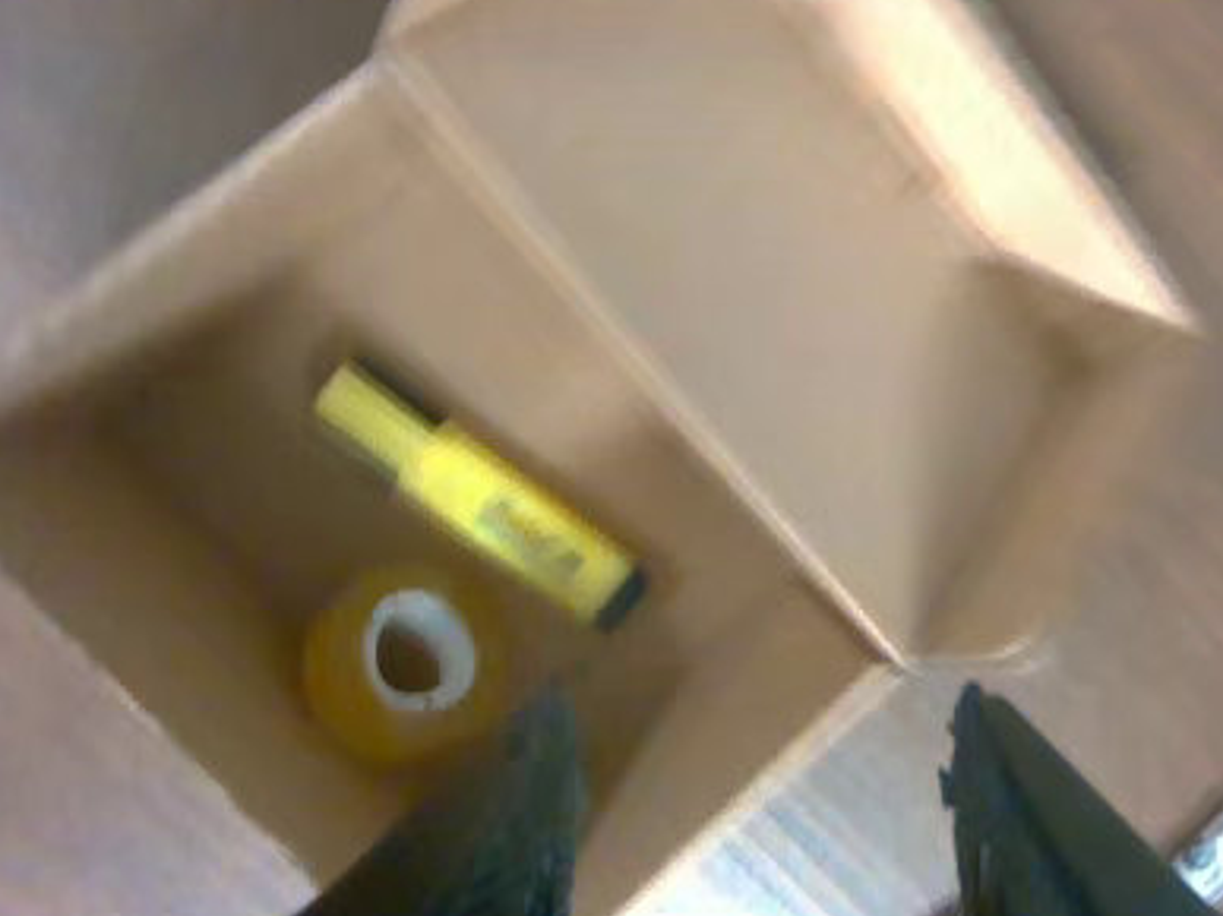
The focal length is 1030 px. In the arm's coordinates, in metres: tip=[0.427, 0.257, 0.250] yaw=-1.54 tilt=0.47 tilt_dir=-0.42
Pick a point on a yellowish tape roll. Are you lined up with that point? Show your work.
Yellowish tape roll: pixel (402, 671)
Where the gripper would land: (606, 466)
Gap right in the picture ≈ -0.062 m
Gap up in the picture ≈ -0.059 m
Picture right, in the arm's axes = (cos(yaw), sin(yaw)) = (cos(-1.54), sin(-1.54)) = (0.031, -1.000)
Picture up, in the arm's axes = (-sin(yaw), cos(yaw)) = (1.000, 0.031)
Move = gap right × picture right + gap up × picture up = -0.062 × (0.031, -1.000) + (-0.059) × (1.000, 0.031) = (-0.061, 0.060) m
New position = tip + move = (0.427, 0.257) + (-0.061, 0.060) = (0.366, 0.317) m
Length of the move = √((-0.061)² + 0.060²) = 0.086 m
Lined up (within 0.02 m)? 0.086 ≥ 0.02, so no
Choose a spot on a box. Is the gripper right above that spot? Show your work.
Box: pixel (690, 197)
Where the gripper would land: (606, 466)
Gap right in the picture ≈ 0.016 m
Gap up in the picture ≈ 0.078 m
Picture right, in the arm's axes = (cos(yaw), sin(yaw)) = (cos(-1.54), sin(-1.54)) = (0.031, -1.000)
Picture up, in the arm's axes = (-sin(yaw), cos(yaw)) = (1.000, 0.031)
Move = gap right × picture right + gap up × picture up = 0.016 × (0.031, -1.000) + 0.078 × (1.000, 0.031) = (0.078, -0.014) m
New position = tip + move = (0.427, 0.257) + (0.078, -0.014) = (0.505, 0.243) m
Length of the move = √(0.078² + (-0.014)²) = 0.079 m
Lined up (within 0.02 m)? 0.079 ≥ 0.02, so no
